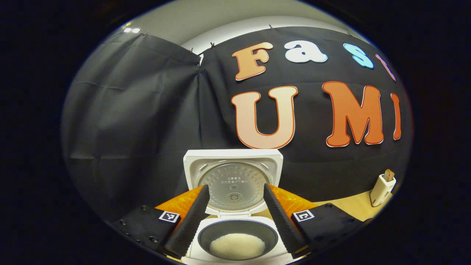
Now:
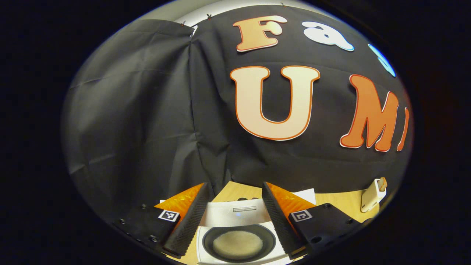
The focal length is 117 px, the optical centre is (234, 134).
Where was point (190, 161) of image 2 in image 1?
hidden
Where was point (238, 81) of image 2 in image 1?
[238, 105]
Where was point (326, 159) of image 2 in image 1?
[319, 161]
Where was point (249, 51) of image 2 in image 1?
[245, 80]
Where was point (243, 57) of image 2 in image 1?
[240, 85]
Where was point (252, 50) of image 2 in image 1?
[247, 79]
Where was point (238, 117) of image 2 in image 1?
[239, 135]
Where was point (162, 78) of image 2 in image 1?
[176, 102]
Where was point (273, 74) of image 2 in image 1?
[263, 96]
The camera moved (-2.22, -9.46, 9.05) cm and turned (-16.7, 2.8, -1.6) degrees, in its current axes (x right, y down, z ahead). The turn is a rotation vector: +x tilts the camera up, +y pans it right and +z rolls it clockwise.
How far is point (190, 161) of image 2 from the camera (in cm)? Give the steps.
In image 1: hidden, so can't triangulate
Depth by eye ≈ 60.5 cm
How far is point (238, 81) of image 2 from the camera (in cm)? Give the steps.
In image 1: (238, 105)
Lens distortion: too large to triangulate
Depth by eye ≈ 45.3 cm
